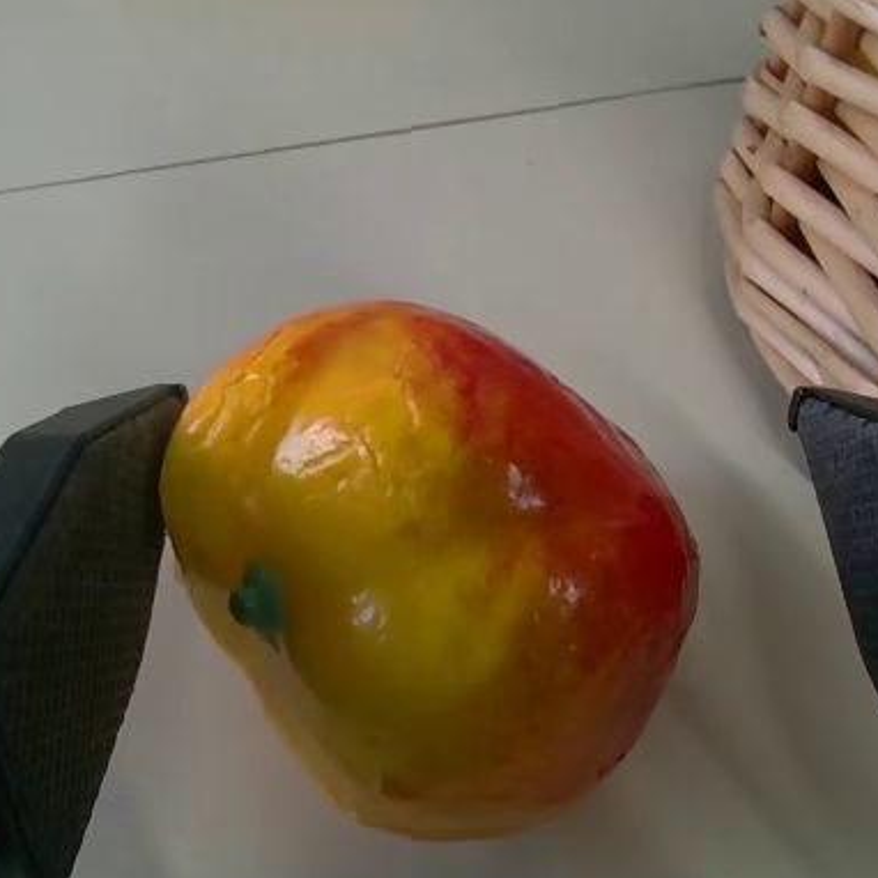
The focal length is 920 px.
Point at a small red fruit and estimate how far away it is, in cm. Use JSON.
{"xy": [424, 568], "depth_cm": 7.5}
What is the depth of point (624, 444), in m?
0.094
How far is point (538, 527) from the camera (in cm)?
7.9
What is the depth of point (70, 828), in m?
0.072
